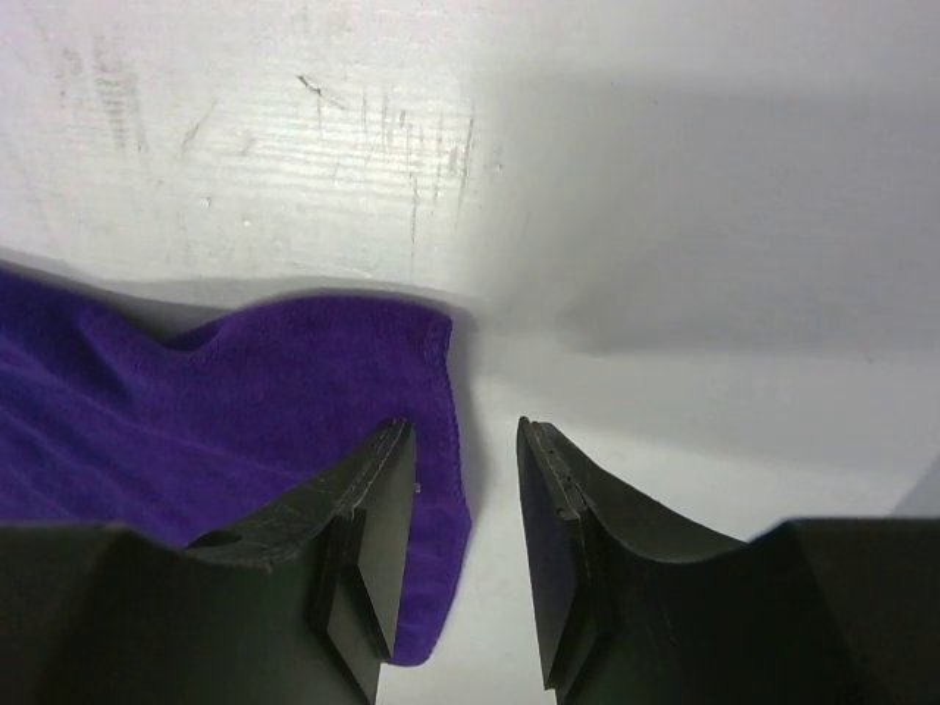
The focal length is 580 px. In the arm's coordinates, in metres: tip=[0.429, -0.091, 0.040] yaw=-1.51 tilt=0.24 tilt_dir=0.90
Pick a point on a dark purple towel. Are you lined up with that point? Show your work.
Dark purple towel: pixel (174, 436)
Going straight down, the gripper lands at: (475, 350)
Error right in the picture ≈ -0.096 m
Error up in the picture ≈ -0.035 m
Picture right, in the arm's axes = (cos(yaw), sin(yaw)) = (cos(-1.51), sin(-1.51)) = (0.061, -0.998)
Picture up, in the arm's axes = (-sin(yaw), cos(yaw)) = (0.998, 0.061)
Move = error right · picture right + error up · picture up = -0.096 · (0.061, -0.998) + (-0.035) · (0.998, 0.061) = (-0.041, 0.094) m
Goal = tip + move = (0.429, -0.091) + (-0.041, 0.094) = (0.388, 0.003) m
Distance to move = √((-0.041)² + 0.094²) = 0.103 m
Lined up (within 0.02 m)? 0.103 ≥ 0.02, so no
